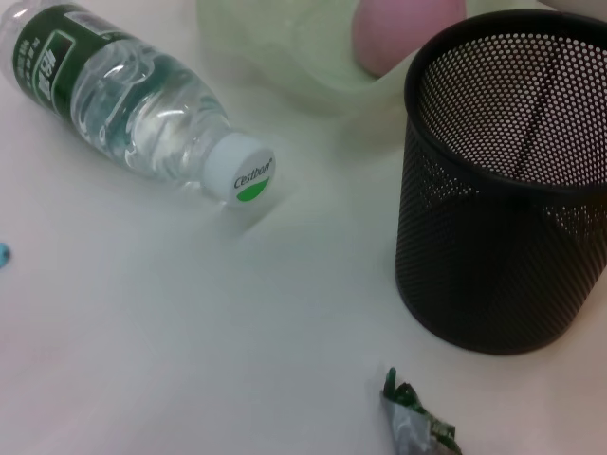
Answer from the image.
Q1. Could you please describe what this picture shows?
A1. A white surface holds a clear water bottle lying on its side, a black mesh cup, a pale green dish with a pink rounded object, and a crinkled green and silvery item at the bottom edge.

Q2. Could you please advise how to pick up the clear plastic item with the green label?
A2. Please grip it gently around its middle so the thin plastic isn't crushed.

Q3. Are the camera and the spot at (225, 233) separated by more than 40 cm? Write 1 for yes and 0 for no.
A3. 0

Q4. What's the depth of the pen holder @ (503, 190) in this frame? A rough figure will do.
A4. Around 16 cm

Q5. what's the real distance the pen holder @ (503, 190) to the bottle @ (143, 105)
A rough figure will do.
A5. Around 17 cm

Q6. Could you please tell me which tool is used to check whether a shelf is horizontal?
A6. A spirit level.

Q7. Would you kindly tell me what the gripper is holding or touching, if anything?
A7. Nothing that can be seen.

Q8. Of the bottle @ (143, 105) and the spot at (126, 172), which is a longer way from the camera?
A8. The spot at (126, 172)

